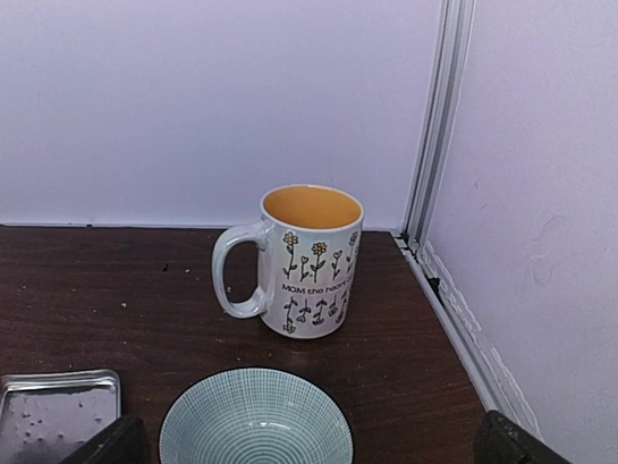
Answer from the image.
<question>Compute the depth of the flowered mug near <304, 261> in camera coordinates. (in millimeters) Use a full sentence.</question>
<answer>In this image, the depth of the flowered mug near <304, 261> is roughly 295 millimeters.</answer>
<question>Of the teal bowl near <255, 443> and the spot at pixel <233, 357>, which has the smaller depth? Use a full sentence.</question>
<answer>Depth-wise, of the teal bowl near <255, 443> and the spot at pixel <233, 357>, the nearer is the teal bowl near <255, 443>.</answer>
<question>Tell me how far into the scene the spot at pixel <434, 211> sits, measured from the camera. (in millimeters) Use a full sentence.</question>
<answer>The spot at pixel <434, 211> appears at a camera distance of 539 millimeters.</answer>
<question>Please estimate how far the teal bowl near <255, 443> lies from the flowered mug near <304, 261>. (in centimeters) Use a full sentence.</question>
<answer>From the teal bowl near <255, 443> to the flowered mug near <304, 261> it is 13.9 centimeters.</answer>
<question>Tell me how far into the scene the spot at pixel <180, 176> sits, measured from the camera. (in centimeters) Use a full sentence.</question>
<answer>Looking through the camera, the spot at pixel <180, 176> is about 50.1 centimeters away.</answer>
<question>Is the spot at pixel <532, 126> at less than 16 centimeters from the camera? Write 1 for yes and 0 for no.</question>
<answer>0</answer>
